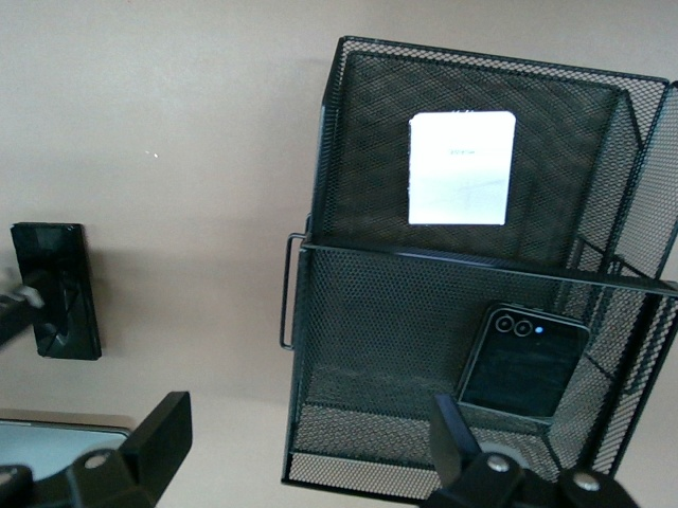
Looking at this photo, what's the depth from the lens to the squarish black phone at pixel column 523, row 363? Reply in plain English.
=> That's 29.0 cm.
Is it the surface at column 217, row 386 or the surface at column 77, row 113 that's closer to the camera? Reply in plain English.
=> The surface at column 77, row 113 is nearer.
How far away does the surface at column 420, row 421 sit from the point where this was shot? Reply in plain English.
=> 39.7 cm, roughly.
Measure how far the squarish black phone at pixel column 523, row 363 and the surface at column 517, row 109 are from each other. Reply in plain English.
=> The distance is about 22.3 cm.
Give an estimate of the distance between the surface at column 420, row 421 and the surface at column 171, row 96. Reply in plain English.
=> About 39.0 cm apart.
